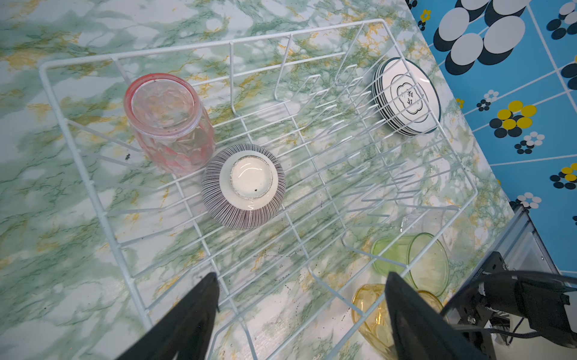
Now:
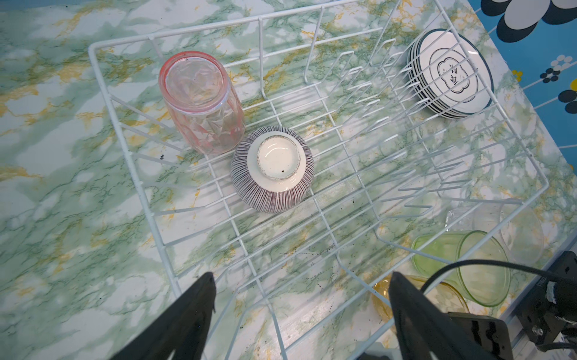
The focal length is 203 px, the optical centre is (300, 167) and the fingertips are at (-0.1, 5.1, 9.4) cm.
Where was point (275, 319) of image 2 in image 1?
[244, 322]
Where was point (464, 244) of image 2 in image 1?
[414, 244]
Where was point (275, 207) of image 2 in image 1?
[248, 223]
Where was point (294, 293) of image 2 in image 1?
[262, 295]
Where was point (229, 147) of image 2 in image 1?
[199, 165]
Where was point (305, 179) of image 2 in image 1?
[277, 196]
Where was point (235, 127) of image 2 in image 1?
[205, 146]
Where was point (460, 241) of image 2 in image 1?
[410, 242]
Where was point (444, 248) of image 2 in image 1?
[398, 248]
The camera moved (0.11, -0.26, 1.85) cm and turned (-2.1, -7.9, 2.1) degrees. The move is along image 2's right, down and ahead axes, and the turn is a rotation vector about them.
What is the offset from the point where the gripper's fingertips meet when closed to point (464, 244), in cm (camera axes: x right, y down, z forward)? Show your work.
In image 1: (414, 244)
Lens distortion: small
With the camera's turn undone = (414, 244) rotated by (2.1, 7.9, -2.1) degrees = (455, 237)
Shift in x = 455 - 464 = -9 px, too small to triangulate
Depth ≈ 25.4 cm
Right of the camera ≈ 20.5 cm
Down from the camera ≈ 9.2 cm
From the fingertips = (right, down, depth) - fingertips = (20.5, 9.2, 25.4) - (-0.1, 5.1, 9.4) = (20.6, 4.1, 16.0) cm
Is that point where the fingertips would close? no
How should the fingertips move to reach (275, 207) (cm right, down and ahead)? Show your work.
In image 1: (248, 223)
Lens distortion: small
With the camera's turn undone = (248, 223) rotated by (2.1, 7.9, -2.1) degrees = (279, 215)
Shift in y = 215 - 207 = 8 px, too small to triangulate
Depth ≈ 23.7 cm
Right of the camera ≈ -3.0 cm
Down from the camera ≈ 4.5 cm
From the fingertips = (right, down, depth) - fingertips = (-3.0, 4.5, 23.7) - (-0.1, 5.1, 9.4) = (-2.9, -0.6, 14.3) cm
Is that point where the fingertips would close? no
